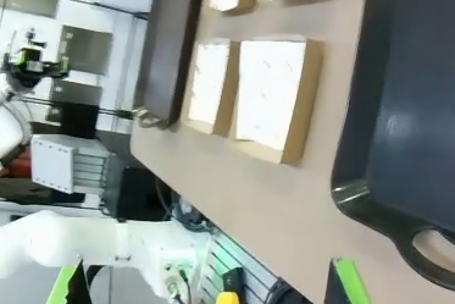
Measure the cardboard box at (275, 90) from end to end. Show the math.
Physical size ~ 15.1 cm
Edges: (265, 160), (284, 36)
Size in pixels = sqrt((284 - 265)**2 + (160 - 36)**2) = 125 px
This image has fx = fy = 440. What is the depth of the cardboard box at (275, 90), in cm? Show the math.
Depth = focal length * physical size / size in pixels = 440 * 15.1 / 125 = 53.2 cm
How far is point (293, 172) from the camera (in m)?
0.50
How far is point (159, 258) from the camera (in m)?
0.98
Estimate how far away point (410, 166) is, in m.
0.34
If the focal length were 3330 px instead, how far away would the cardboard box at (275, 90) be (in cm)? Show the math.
Depth = focal length * physical size / size in pixels = 3330 * 15.1 / 125 = 402.3 cm
